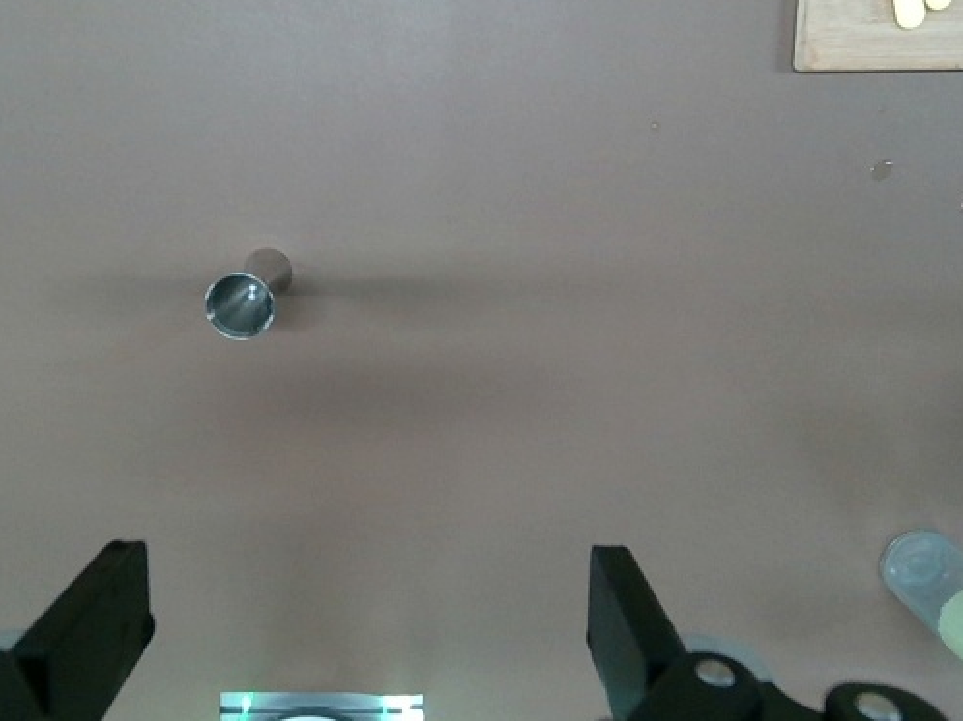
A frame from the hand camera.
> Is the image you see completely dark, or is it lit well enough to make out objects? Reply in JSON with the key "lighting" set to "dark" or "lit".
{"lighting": "lit"}
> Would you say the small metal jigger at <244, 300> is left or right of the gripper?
left
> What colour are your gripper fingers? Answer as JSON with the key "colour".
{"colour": "black"}
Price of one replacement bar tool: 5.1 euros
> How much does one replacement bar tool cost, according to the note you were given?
One replacement bar tool costs 5.1 euros.
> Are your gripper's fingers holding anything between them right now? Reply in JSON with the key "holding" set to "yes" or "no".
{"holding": "no"}
